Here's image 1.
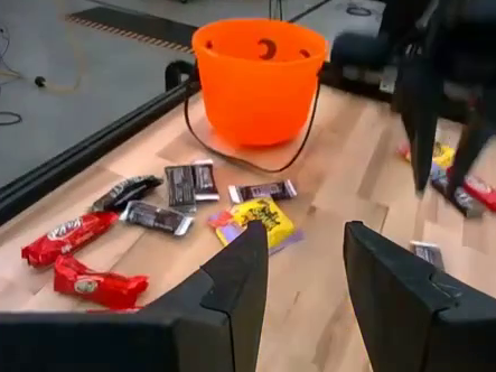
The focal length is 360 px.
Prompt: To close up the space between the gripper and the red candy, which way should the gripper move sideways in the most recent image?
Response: left

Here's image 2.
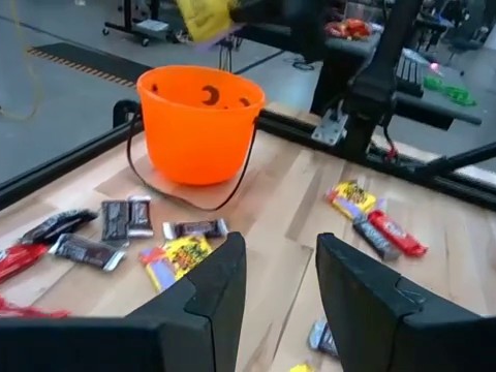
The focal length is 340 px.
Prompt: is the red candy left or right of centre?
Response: right

